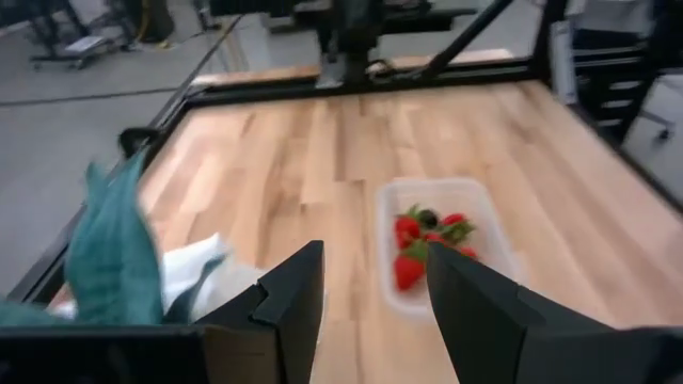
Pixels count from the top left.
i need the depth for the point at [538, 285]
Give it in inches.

About 16.1 inches

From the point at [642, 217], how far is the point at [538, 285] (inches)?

About 8.4 inches

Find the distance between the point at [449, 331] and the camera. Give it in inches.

About 3.5 inches

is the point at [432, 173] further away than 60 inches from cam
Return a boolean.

False

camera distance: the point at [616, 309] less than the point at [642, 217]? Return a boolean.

True

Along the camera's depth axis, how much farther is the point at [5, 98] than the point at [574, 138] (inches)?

About 98.8 inches

